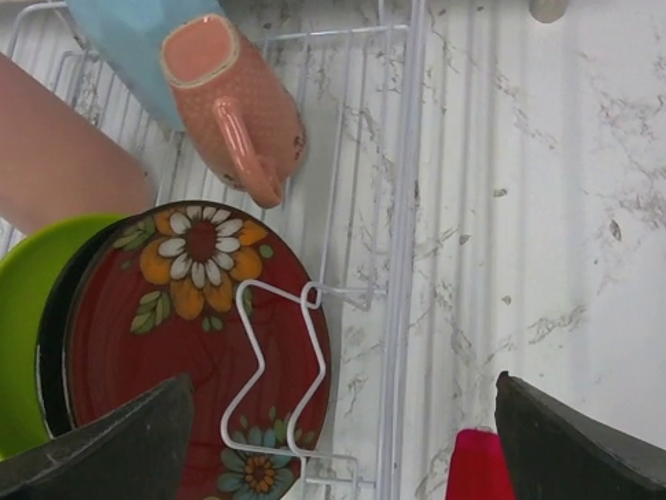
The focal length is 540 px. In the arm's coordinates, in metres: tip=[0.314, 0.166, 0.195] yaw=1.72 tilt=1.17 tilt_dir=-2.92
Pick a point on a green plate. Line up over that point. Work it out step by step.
Green plate: pixel (4, 315)
Going straight down, the gripper lands at: (392, 437)
Error right in the image ≈ -0.155 m
Error up in the image ≈ 0.044 m
Image right, in the arm's axes = (cos(yaw), sin(yaw)) = (cos(1.72), sin(1.72)) = (-0.149, 0.989)
Image up, in the arm's axes = (-sin(yaw), cos(yaw)) = (-0.989, -0.149)
Move = error right * image right + error up * image up = -0.155 * (-0.149, 0.989) + 0.044 * (-0.989, -0.149) = (-0.020, -0.160) m
Goal = tip + move = (0.314, 0.166) + (-0.020, -0.160) = (0.294, 0.006) m
Length of the move = sqrt((-0.020)^2 + (-0.160)^2) = 0.161 m
Lined up to begin with (within 0.02 m)? 0.161 >= 0.02, so no
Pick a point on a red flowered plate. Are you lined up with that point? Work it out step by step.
Red flowered plate: pixel (154, 315)
Going straight down, the gripper lands at: (392, 437)
Error right in the image ≈ -0.100 m
Error up in the image ≈ 0.048 m
Image right, in the arm's axes = (cos(yaw), sin(yaw)) = (cos(1.72), sin(1.72)) = (-0.149, 0.989)
Image up, in the arm's axes = (-sin(yaw), cos(yaw)) = (-0.989, -0.149)
Move = error right * image right + error up * image up = -0.100 * (-0.149, 0.989) + 0.048 * (-0.989, -0.149) = (-0.033, -0.106) m
Goal = tip + move = (0.314, 0.166) + (-0.033, -0.106) = (0.281, 0.060) m
Length of the move = sqrt((-0.033)^2 + (-0.106)^2) = 0.111 m
Lined up (within 0.02 m)? 0.111 >= 0.02, so no
